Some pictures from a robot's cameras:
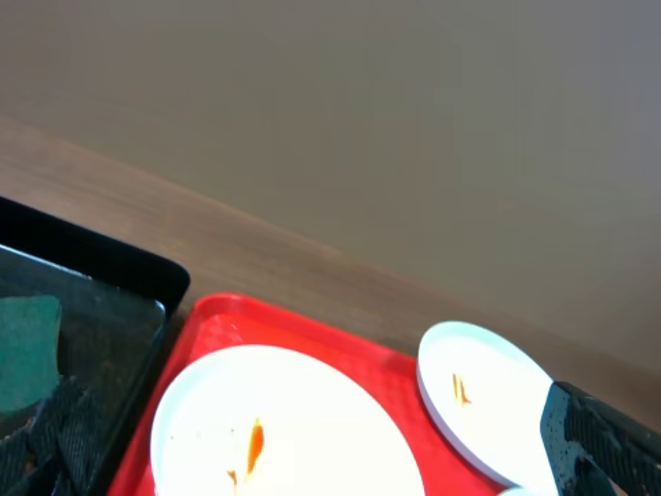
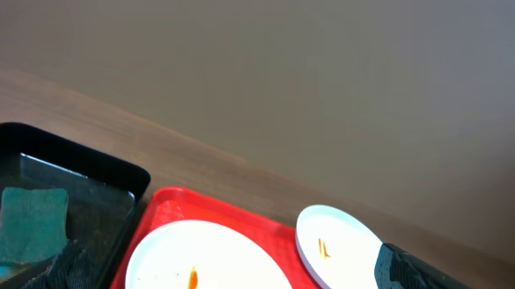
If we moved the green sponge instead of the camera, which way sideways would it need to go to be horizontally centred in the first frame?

right

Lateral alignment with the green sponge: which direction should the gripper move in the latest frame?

left

